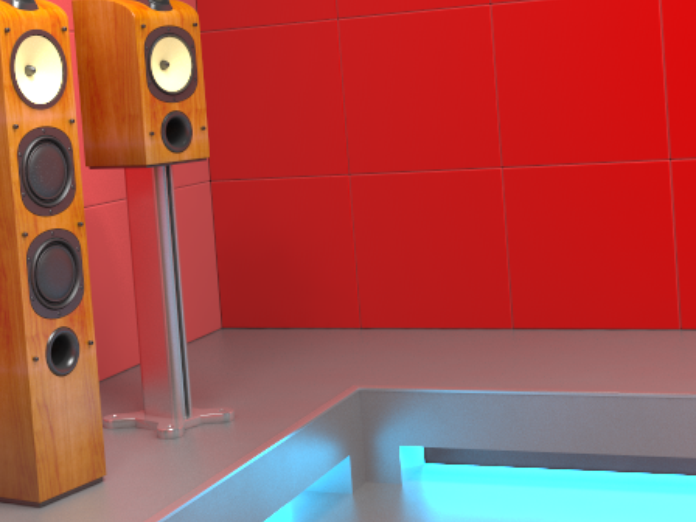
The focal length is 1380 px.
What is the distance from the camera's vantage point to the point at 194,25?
10.7 feet

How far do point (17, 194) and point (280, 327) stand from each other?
1.98 metres

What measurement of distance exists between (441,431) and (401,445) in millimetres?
119

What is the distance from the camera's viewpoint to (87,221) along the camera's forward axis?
3.88 m

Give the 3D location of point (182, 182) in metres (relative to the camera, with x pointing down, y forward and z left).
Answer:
(-0.25, 4.42, 0.53)

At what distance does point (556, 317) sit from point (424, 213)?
51 cm

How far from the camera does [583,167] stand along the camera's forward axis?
4155 mm

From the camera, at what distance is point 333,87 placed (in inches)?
173

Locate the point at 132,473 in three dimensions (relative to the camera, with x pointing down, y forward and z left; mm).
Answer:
(454, 2979, 463)

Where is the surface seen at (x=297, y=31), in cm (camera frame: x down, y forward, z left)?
(-74, 441, 16)

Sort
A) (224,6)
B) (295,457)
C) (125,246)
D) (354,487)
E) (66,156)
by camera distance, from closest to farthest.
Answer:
(66,156) < (295,457) < (354,487) < (125,246) < (224,6)

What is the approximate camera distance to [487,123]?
423 cm

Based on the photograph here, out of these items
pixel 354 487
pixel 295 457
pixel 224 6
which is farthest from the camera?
pixel 224 6

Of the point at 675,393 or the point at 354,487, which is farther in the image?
the point at 354,487

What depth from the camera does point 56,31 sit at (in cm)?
277

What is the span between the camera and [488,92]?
4.22 m

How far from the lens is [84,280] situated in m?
2.86

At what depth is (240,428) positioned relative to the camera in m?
3.31

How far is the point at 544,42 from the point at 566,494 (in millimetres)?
1396

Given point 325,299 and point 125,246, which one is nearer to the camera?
point 125,246

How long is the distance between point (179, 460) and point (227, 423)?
0.32 m

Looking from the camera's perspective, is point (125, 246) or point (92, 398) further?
point (125, 246)

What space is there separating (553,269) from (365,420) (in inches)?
35.7
